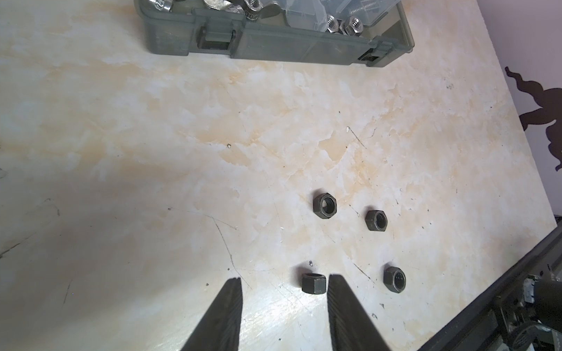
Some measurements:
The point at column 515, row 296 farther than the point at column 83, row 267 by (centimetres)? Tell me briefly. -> The point at column 515, row 296 is farther by 19.7 cm.
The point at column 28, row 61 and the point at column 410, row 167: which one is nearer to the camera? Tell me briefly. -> The nearer one is the point at column 28, row 61.
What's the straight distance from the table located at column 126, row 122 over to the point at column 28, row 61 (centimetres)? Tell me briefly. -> It comes to 6.6 cm.
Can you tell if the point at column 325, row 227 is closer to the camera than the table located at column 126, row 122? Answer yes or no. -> No
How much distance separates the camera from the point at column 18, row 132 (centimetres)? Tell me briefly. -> Estimated at 14.4 cm.
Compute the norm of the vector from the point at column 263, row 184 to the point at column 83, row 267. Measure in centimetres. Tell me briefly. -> Around 13.3 cm.
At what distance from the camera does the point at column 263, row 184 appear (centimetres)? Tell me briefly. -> It's 21.2 cm away.
